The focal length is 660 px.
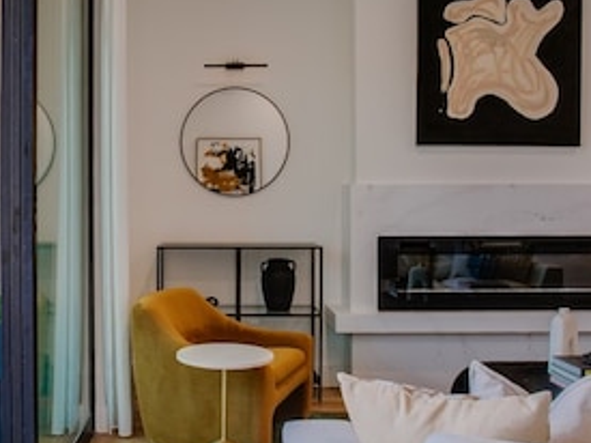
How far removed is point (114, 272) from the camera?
3.23 meters

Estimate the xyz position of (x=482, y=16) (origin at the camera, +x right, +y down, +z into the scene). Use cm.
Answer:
(109, -122, 398)

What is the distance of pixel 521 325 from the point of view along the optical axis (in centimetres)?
402

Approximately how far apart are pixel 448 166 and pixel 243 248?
1.33m

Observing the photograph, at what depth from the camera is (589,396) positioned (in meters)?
1.44

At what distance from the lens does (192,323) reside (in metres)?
3.33

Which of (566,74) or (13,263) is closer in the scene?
(13,263)

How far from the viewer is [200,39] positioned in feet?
13.3

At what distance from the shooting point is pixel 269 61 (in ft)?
13.5

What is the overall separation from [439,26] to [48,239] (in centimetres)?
262

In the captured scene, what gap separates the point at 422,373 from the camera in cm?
400

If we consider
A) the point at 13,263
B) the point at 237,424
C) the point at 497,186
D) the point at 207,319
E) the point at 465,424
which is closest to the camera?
the point at 465,424

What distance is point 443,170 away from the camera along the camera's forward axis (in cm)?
405

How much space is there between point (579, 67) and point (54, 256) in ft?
10.5

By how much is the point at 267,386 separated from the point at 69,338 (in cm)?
91

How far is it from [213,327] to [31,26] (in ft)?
5.95

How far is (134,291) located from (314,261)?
1138 mm

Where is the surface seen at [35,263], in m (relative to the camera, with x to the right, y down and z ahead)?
(-0.93, 0.15, 2.27)

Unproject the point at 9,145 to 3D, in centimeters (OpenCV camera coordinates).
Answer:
(-100, -27, 220)

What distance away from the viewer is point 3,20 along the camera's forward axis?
218 centimetres

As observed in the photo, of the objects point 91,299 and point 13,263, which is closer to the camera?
point 13,263

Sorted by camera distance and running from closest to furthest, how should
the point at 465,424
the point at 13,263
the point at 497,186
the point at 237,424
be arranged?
the point at 465,424 < the point at 13,263 < the point at 237,424 < the point at 497,186
